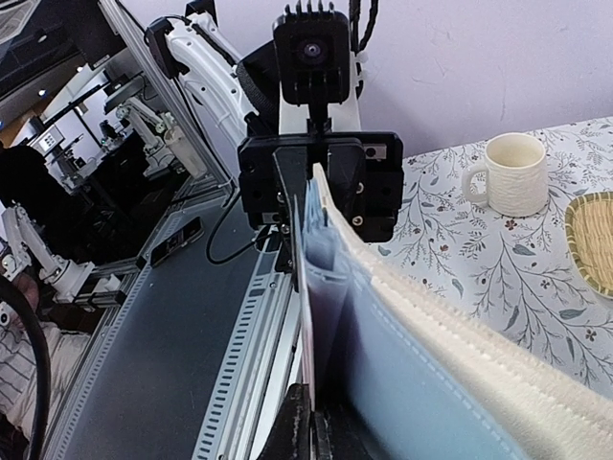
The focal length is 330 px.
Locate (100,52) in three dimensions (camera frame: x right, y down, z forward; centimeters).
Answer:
(-55.1, -46.6, 65.8)

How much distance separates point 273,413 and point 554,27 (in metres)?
0.79

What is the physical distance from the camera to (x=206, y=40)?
13.05 inches

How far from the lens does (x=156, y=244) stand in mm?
818

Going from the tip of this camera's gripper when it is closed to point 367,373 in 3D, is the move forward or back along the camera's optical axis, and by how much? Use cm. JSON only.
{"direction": "back", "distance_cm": 2.0}

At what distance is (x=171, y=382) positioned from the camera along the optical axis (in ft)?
1.47

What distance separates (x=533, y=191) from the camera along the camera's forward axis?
0.36 metres

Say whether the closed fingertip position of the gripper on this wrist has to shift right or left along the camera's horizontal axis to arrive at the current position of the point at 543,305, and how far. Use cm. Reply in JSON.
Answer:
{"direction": "right", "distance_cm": 26.8}

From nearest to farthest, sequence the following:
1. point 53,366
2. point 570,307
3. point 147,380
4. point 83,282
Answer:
1. point 570,307
2. point 147,380
3. point 53,366
4. point 83,282

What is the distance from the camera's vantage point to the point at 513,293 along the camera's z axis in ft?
1.08

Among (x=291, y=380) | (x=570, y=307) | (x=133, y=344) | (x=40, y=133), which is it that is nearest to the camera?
(x=570, y=307)

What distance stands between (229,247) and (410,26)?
553 mm

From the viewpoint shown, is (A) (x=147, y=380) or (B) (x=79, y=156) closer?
(A) (x=147, y=380)

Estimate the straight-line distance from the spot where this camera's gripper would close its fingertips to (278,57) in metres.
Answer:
0.14

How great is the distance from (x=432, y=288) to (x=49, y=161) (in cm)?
356.6

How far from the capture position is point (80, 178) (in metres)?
2.76

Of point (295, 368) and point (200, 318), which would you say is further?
point (200, 318)

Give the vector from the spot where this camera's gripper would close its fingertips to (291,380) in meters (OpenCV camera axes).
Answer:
(-0.022, 0.140, 0.287)

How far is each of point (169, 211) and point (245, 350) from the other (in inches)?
25.33

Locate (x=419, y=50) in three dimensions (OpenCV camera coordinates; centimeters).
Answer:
(20.8, -33.3, 52.6)

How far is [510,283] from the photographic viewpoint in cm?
33.9

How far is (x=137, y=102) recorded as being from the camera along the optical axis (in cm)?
110.2

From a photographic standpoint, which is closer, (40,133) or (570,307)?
(570,307)

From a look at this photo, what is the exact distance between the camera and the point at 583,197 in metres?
0.33

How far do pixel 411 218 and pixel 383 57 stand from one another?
31.2cm

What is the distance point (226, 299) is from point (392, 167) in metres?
0.42

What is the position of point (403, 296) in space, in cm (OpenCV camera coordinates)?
(1.9, 1.4, 6.2)
